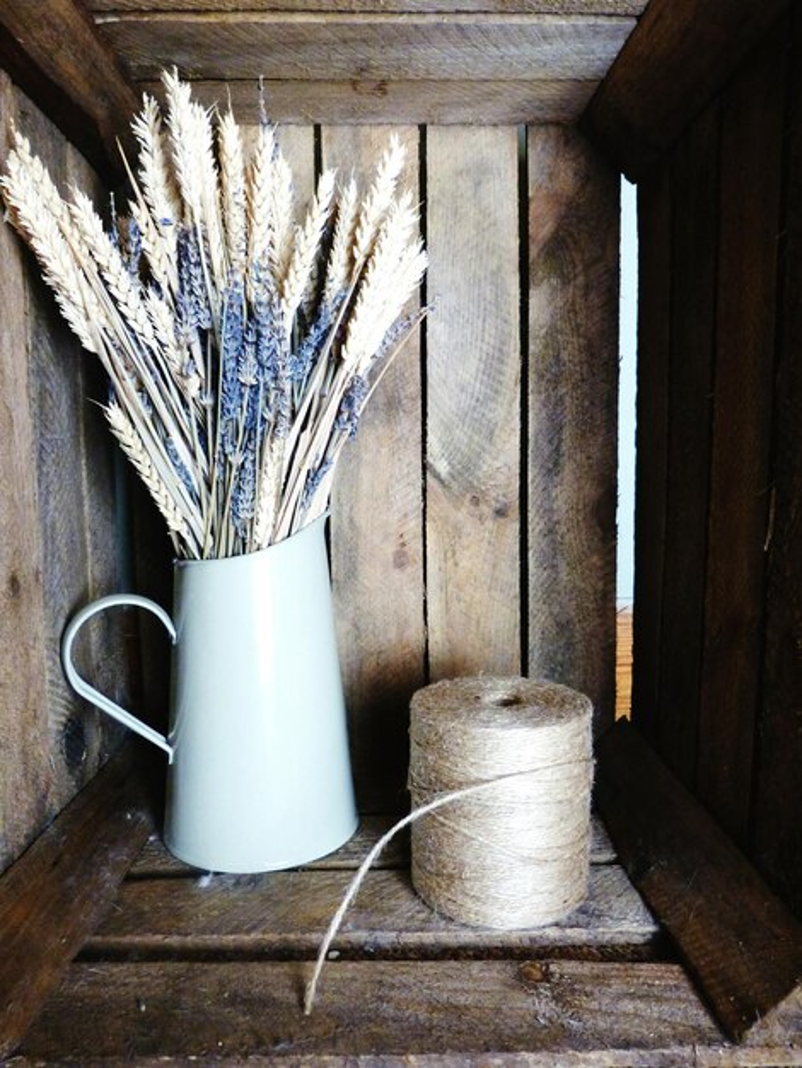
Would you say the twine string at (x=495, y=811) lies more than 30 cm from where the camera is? Yes
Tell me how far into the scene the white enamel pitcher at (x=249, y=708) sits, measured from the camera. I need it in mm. 798 mm
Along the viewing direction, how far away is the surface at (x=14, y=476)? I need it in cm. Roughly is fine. 78 cm
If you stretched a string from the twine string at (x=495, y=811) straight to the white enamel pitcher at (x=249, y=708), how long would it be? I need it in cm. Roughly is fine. 16 cm
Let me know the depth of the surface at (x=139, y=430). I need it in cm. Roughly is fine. 80 cm
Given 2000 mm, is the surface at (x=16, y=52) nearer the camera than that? Yes
